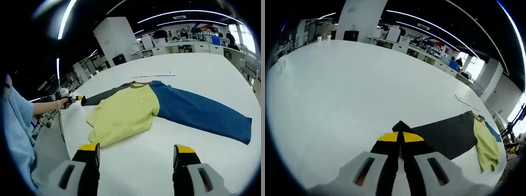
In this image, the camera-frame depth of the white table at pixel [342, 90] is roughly 18.5 cm.
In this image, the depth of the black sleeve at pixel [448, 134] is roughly 18.4 cm.
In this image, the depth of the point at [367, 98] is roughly 19.8 cm.
